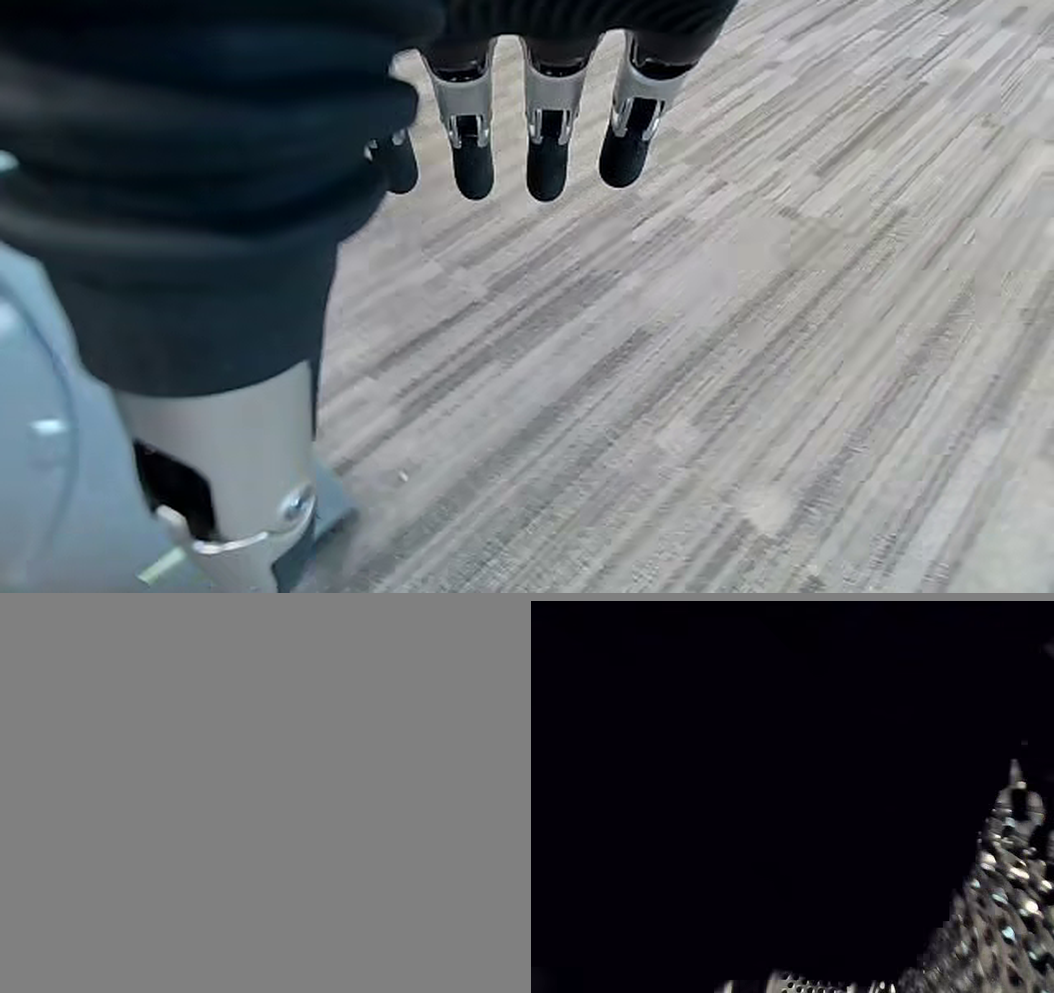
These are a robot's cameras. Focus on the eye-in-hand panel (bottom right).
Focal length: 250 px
Input: Estimate how far from the lens pixel (941, 935) is.
Output: 3.1 inches
